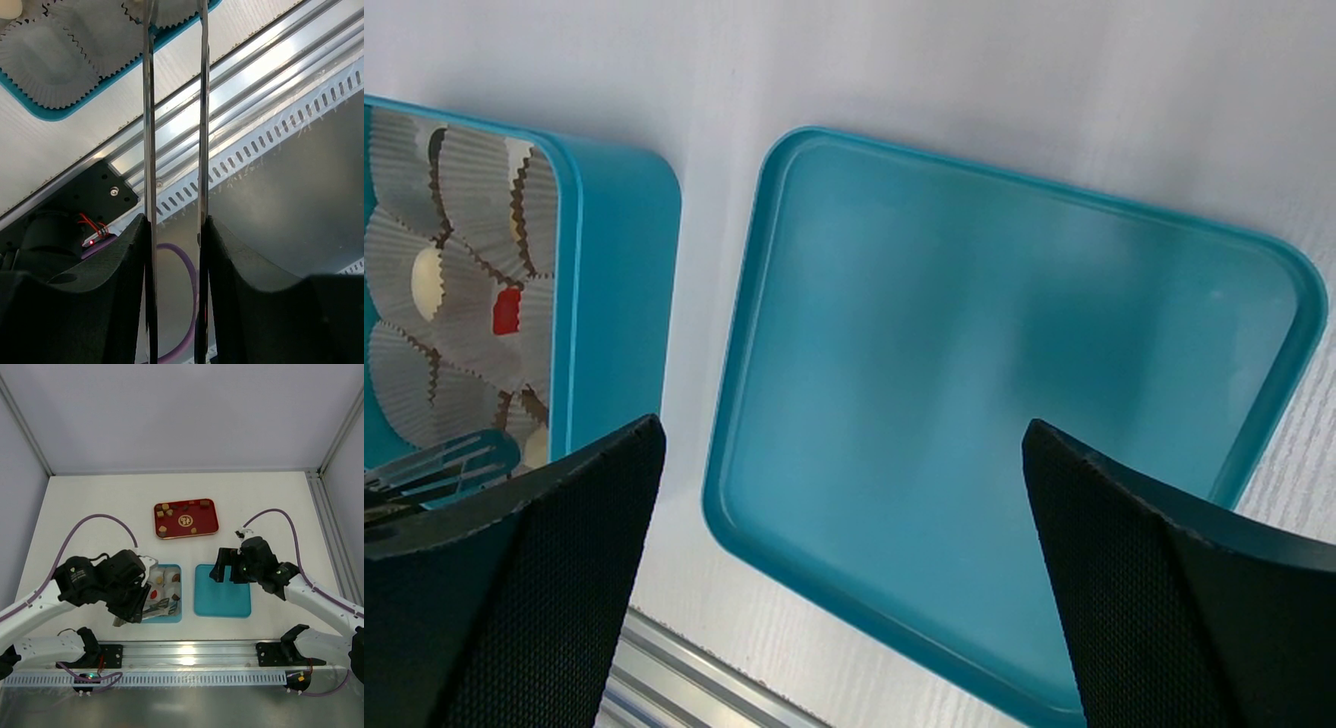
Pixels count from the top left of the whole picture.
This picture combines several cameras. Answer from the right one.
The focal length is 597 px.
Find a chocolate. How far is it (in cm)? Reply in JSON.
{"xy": [505, 311], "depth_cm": 30.0}
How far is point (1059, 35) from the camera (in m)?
0.182
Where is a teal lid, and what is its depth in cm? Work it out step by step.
Pixel: (1001, 378)
Opposite edges: (938, 674), (1059, 184)
Size in the image = √((1059 − 938)² + (674 − 184)²) = 505 px
Physical size ≈ 18.9 cm
Distance = focal length × physical size / size in the image = 597 × 18.9 / 505 = 22.3 cm
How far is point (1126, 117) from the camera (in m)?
0.178
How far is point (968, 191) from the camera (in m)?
0.202
